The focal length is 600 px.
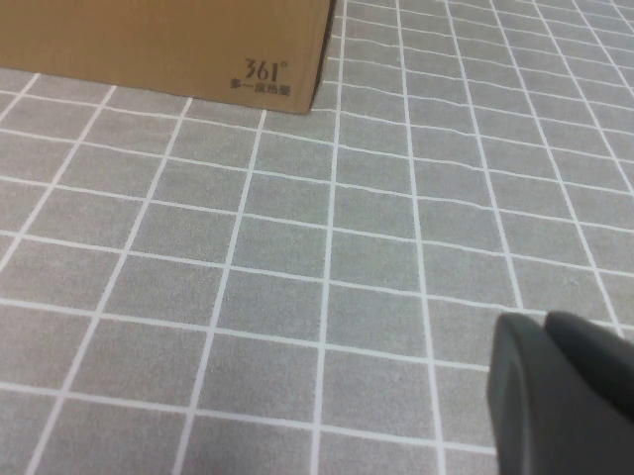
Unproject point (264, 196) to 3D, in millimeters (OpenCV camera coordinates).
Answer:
(-27, -29, 325)

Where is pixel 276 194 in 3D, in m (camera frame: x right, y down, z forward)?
(-0.021, -0.031, 0.327)

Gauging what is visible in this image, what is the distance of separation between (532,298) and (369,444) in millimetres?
122

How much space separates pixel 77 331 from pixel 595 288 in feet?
0.820

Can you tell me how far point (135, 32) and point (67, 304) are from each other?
17.2 centimetres

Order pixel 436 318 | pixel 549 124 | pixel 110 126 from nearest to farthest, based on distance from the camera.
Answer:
1. pixel 436 318
2. pixel 110 126
3. pixel 549 124

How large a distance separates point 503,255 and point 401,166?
3.31 inches

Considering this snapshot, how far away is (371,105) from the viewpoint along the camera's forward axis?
40.9cm

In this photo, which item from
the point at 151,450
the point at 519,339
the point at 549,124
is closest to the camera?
the point at 519,339

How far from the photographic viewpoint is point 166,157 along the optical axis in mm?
335

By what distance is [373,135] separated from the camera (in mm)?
384

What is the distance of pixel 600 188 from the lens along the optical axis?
375mm

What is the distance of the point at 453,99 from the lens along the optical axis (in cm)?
43.1

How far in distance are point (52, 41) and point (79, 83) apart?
0.092 feet

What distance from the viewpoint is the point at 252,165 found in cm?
34.1

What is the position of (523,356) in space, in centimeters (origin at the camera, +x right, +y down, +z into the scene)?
(3.1, 1.6, 9.1)

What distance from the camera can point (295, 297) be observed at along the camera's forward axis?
0.278 m

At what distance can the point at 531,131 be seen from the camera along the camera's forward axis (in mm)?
414

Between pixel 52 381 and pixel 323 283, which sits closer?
pixel 52 381

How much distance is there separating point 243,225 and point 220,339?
72mm

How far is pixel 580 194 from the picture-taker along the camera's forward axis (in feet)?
1.209

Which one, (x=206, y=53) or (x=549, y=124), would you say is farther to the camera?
(x=549, y=124)

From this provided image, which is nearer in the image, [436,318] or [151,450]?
[151,450]
